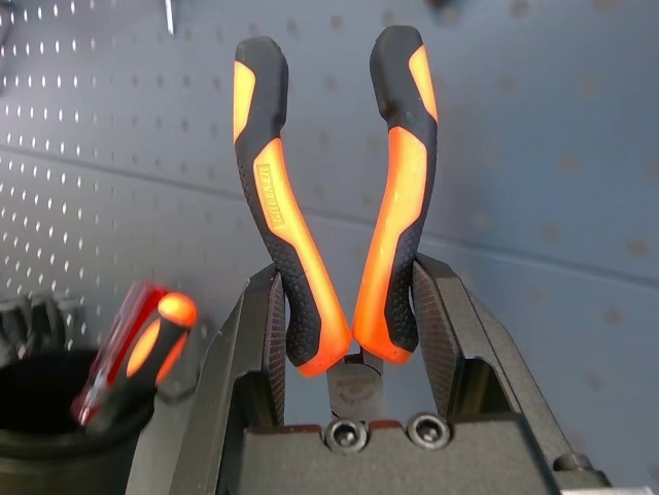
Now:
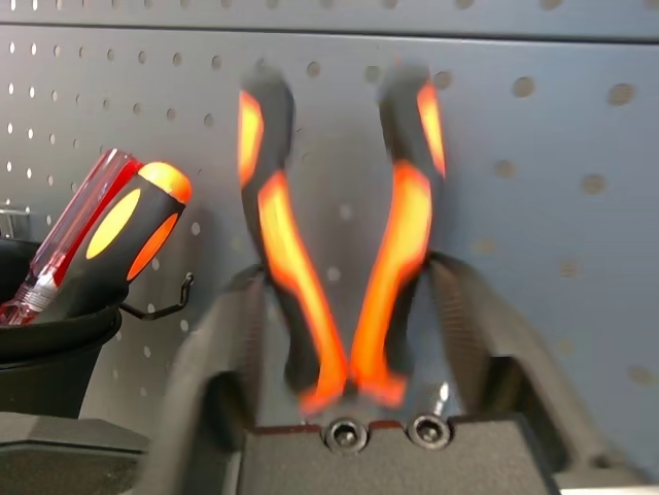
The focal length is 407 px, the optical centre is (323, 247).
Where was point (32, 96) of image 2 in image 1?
[79, 215]
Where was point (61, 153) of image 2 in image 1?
[104, 261]
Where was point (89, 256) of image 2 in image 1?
[128, 374]
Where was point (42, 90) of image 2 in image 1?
[87, 211]
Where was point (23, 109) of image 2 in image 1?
[73, 224]
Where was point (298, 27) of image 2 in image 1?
hidden
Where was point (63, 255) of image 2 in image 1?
[110, 364]
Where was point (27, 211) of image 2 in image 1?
[81, 303]
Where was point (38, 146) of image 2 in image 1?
[87, 253]
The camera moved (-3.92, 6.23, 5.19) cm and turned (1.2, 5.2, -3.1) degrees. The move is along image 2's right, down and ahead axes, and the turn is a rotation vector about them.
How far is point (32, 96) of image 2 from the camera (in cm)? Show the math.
Match in image 1: (79, 215)
Lens distortion: small
Without the rotation = (79, 215) rotated by (-1.2, -5.2, 3.1) degrees = (28, 207)
Shift in y = 207 - 96 = 111 px
Pixels from centre = 207 - 247 = -40 px
Depth = (focal length × move down - pixels from centre × move ahead) / shift = (407 × 6.23 - (-40) × 5.19) / 111 = (2535.61 - (-207.6)) / 111 = 2743.21 / 111 = 24.7 cm
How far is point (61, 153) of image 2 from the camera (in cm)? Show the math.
Match in image 1: (104, 261)
Lens distortion: small
Without the rotation = (104, 261) rotated by (-1.2, -5.2, 3.1) degrees = (53, 257)
Shift in y = 257 - 153 = 104 px
Pixels from centre = 257 - 247 = 10 px
Depth = (focal length × move down - pixels from centre × move ahead) / shift = (407 × 6.23 - 10 × 5.19) / 104 = (2535.61 - 51.9) / 104 = 2483.71 / 104 = 23.9 cm
